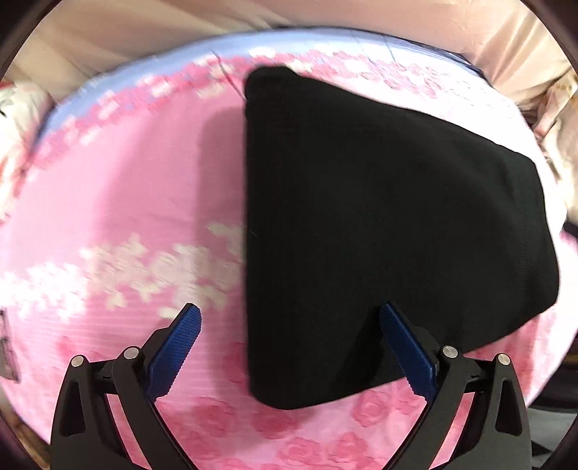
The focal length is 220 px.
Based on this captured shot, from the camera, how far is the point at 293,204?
0.444 ft

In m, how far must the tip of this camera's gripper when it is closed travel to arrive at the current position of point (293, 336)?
0.022

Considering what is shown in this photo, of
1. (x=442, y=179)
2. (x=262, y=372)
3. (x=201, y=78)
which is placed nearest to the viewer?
(x=262, y=372)

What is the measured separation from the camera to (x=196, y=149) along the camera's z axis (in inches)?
7.21

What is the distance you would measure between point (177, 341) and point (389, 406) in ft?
0.492

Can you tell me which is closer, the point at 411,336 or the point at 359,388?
the point at 411,336

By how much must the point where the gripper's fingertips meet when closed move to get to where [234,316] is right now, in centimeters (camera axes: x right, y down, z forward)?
(-3.7, 1.4, 1.1)

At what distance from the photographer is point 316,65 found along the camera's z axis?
237mm

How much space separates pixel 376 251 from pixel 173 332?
0.122 m

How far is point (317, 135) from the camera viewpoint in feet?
0.479

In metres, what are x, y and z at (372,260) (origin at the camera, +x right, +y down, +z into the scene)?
(0.051, 0.011, 0.133)

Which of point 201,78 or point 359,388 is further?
point 201,78

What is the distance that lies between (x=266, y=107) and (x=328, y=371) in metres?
0.185

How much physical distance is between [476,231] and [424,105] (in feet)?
0.647

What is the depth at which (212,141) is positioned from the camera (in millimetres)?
186

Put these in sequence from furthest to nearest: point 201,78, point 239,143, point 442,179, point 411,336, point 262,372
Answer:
point 201,78 > point 239,143 > point 442,179 > point 262,372 > point 411,336

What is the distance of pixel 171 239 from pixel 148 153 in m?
0.106

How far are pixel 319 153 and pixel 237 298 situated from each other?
0.113 metres

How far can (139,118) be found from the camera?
201mm

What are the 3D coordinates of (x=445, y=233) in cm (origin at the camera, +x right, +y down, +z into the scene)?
(11.8, -0.7, 14.2)

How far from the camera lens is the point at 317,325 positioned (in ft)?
0.393

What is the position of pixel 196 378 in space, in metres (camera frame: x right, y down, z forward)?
(-0.066, 0.094, 0.126)

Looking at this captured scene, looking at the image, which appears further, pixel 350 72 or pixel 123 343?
pixel 350 72

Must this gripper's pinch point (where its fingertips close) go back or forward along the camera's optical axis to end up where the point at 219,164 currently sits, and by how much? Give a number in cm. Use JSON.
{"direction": "forward", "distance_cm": 4.7}

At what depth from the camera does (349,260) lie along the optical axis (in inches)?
5.14

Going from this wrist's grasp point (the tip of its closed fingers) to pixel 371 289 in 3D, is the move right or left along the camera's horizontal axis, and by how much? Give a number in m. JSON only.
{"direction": "right", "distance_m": 0.049}

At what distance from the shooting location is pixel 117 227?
15.7 cm
